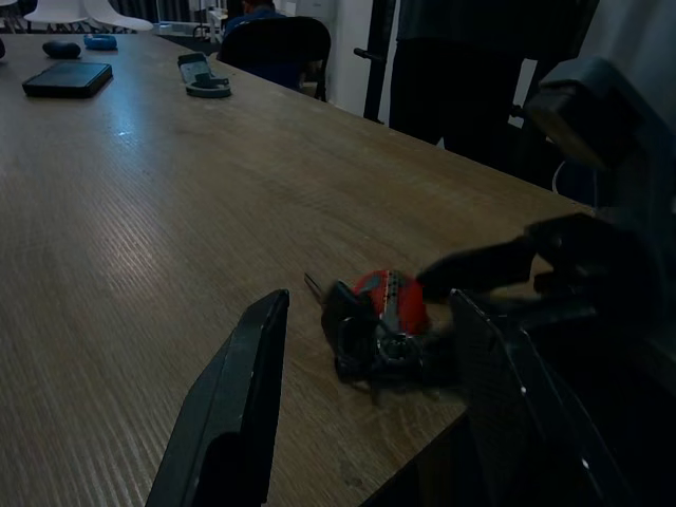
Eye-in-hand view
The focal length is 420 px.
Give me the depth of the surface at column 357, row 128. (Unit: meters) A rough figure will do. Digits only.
0.58
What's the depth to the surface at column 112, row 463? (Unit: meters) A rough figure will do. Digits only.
0.16
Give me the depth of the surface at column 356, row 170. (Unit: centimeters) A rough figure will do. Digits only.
44
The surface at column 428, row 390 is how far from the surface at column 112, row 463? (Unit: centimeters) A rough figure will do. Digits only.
14
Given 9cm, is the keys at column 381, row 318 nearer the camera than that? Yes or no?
no
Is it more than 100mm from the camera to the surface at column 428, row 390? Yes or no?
yes
